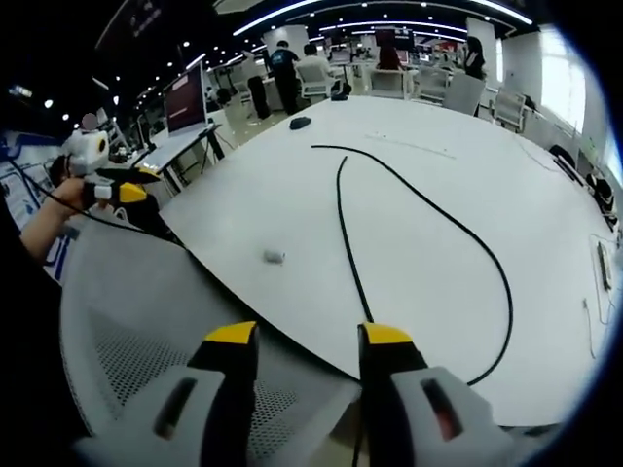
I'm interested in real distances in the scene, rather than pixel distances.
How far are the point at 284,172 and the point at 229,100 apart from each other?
5.857 m

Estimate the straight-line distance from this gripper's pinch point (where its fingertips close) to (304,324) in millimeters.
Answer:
142

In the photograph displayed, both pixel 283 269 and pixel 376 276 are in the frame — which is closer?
pixel 376 276

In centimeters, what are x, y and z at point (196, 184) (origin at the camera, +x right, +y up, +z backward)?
(-38.6, 17.3, -60.3)

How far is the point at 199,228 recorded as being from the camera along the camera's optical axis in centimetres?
43.9

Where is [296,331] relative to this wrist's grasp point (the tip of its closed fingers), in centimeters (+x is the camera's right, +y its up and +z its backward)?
(-2.3, -6.5, -12.6)

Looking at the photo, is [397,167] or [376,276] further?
[397,167]

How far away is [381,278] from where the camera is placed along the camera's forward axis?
27.6cm

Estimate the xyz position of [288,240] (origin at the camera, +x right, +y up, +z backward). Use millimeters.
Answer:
(-38, -9, -358)

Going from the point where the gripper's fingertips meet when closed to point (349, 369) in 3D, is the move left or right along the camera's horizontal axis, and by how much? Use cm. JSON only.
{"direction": "right", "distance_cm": 4.3}

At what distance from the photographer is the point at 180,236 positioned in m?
0.436

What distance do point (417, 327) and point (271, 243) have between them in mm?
271

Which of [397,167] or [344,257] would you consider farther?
[397,167]

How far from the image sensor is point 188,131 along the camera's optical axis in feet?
1.949

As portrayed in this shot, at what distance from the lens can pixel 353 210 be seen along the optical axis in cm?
37.4

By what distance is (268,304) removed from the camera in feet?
0.935

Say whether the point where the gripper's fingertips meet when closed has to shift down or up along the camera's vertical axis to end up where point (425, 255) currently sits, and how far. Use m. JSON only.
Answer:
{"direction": "up", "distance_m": 0.031}

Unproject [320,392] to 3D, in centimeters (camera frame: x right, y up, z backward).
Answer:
(1.0, -15.3, -15.7)

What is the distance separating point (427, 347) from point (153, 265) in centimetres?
41.8

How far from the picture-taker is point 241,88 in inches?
135.18

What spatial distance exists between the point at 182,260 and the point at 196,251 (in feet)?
0.124

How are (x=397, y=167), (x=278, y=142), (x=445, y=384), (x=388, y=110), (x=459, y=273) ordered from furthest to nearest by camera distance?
(x=388, y=110) → (x=278, y=142) → (x=397, y=167) → (x=459, y=273) → (x=445, y=384)

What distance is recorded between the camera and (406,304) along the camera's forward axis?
0.798 ft

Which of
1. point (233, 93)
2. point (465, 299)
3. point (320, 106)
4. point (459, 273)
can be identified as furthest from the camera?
point (233, 93)

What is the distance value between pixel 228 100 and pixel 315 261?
6160 mm

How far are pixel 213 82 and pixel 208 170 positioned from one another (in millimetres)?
5739

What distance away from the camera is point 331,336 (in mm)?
238
